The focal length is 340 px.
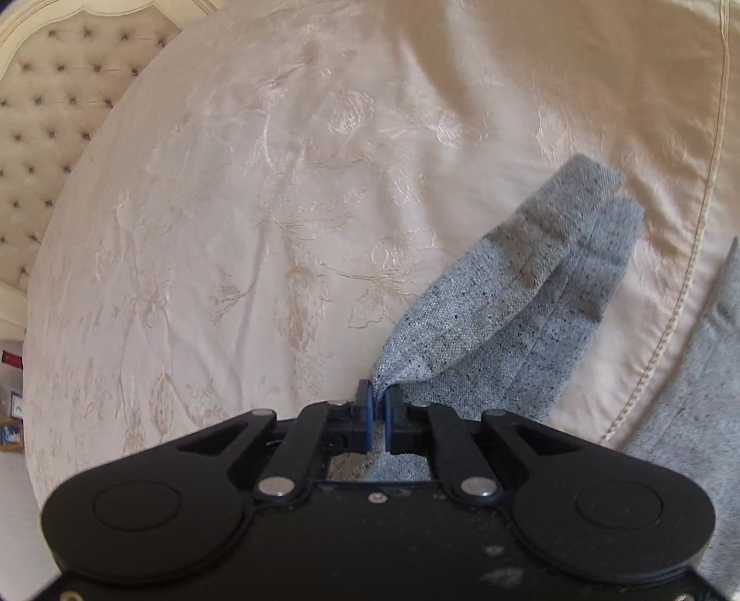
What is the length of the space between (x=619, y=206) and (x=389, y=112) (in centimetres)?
21.1

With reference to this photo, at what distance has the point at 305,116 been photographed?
32.7cm

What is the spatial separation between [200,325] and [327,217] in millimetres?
160

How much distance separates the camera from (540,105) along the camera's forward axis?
0.21 metres

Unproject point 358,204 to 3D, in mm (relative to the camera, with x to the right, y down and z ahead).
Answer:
(-17, -81, 263)

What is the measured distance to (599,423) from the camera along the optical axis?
0.15m

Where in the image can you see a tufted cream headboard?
[56,102]

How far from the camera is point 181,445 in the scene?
0.07 meters

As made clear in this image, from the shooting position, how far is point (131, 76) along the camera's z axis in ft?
2.98

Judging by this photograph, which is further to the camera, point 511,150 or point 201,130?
point 201,130

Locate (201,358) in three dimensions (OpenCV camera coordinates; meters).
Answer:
(-0.165, 0.048, 0.285)

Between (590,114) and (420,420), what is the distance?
0.25 meters

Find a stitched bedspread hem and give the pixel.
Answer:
(685,278)

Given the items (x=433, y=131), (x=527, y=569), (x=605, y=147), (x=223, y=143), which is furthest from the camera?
(x=223, y=143)

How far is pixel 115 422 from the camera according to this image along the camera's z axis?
1.092 feet

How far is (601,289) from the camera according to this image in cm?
15.1

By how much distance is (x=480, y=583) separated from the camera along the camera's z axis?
35 mm

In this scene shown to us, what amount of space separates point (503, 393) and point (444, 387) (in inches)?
1.19

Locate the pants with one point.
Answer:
(532, 287)

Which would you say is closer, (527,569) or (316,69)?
(527,569)
